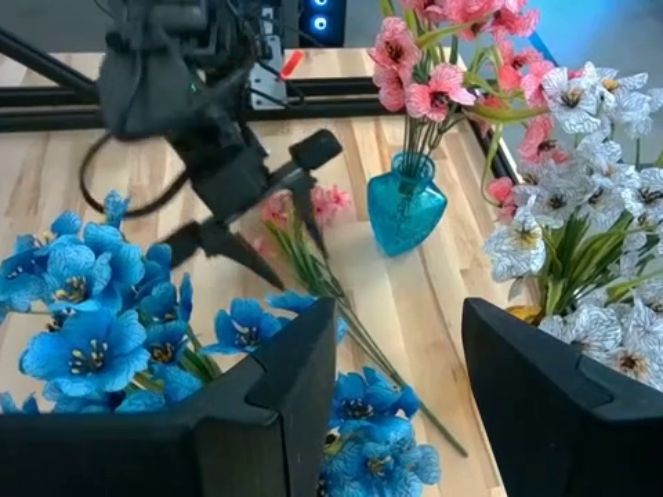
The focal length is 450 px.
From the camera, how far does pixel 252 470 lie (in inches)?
1.94

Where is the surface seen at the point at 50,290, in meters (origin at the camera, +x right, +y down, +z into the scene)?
(-0.099, 0.015, 0.166)

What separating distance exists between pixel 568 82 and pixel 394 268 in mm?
343

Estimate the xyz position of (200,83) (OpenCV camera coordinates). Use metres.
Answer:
(-0.094, -0.120, 0.331)

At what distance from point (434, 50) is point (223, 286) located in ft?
1.206

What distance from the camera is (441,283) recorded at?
0.521 m

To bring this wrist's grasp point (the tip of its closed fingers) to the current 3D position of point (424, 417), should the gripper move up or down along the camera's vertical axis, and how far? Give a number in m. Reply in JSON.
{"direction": "down", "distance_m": 0.148}

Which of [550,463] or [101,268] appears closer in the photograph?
[550,463]

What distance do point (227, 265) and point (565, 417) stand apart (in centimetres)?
49.1

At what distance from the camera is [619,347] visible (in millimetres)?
207

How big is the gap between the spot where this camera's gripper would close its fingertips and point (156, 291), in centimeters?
12.2

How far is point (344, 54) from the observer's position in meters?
0.781

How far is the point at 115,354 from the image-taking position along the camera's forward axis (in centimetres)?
15.2

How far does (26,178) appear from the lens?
23.49 inches

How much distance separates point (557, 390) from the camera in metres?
0.063

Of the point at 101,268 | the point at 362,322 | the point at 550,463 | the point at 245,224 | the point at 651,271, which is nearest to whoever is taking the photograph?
the point at 550,463

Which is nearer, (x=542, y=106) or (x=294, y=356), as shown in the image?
(x=294, y=356)

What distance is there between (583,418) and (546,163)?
0.199 meters

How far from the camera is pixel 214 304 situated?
19.63 inches

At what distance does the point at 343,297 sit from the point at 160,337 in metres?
0.344

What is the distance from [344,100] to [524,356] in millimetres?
670

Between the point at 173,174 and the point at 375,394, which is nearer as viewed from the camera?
the point at 375,394

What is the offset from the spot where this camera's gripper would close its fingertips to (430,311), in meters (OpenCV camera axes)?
(0.092, 0.053, 0.391)

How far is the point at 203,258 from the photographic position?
53.2 cm

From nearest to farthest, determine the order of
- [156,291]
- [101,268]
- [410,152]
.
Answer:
[101,268] < [156,291] < [410,152]

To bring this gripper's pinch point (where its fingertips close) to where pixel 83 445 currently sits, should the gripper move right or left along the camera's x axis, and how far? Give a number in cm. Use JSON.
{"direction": "left", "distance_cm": 3.9}

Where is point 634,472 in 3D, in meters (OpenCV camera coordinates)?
(0.034, 0.025, 0.047)
